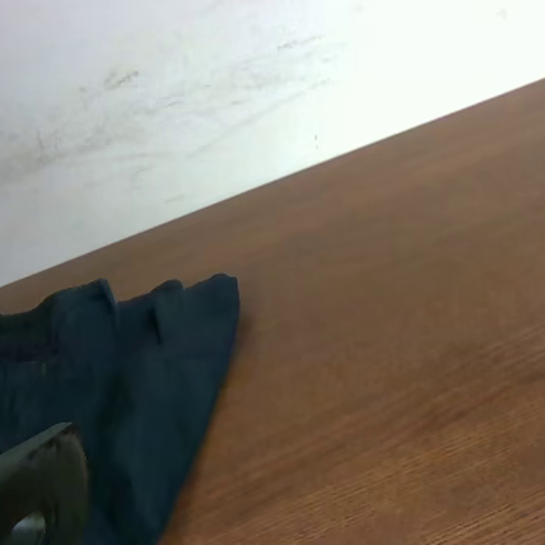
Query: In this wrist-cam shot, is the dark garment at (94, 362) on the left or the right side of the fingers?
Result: left
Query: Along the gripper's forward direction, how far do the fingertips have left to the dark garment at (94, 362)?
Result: 196 millimeters
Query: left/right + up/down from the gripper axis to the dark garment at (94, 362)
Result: left: 154 millimeters, then down: 125 millimeters
